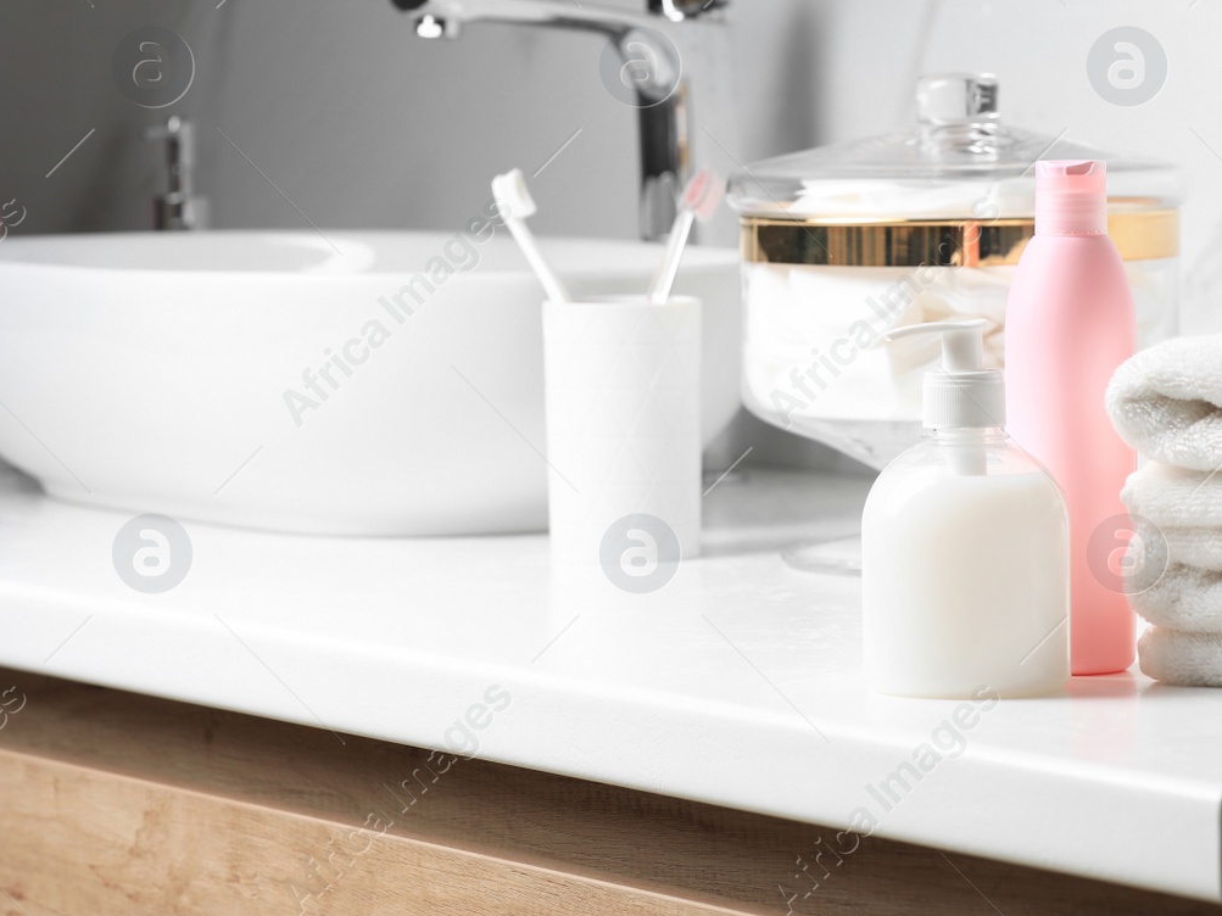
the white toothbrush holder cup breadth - 0.2 ft
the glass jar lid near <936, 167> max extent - 0.7 ft
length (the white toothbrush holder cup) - 0.4 ft
